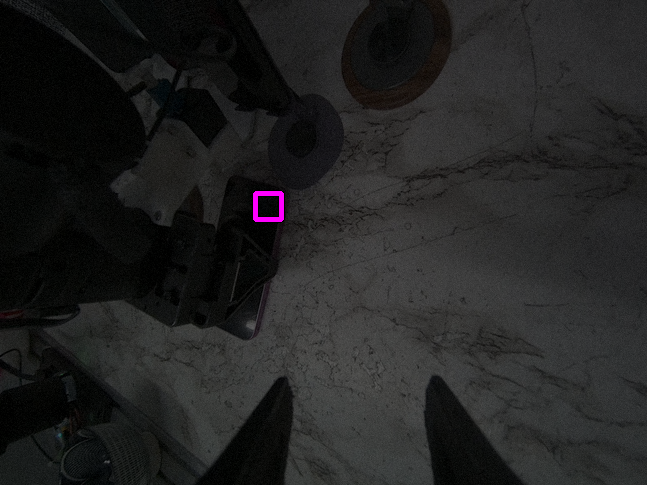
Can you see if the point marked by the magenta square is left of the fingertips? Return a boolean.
True
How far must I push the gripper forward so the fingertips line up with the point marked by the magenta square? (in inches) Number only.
7.7
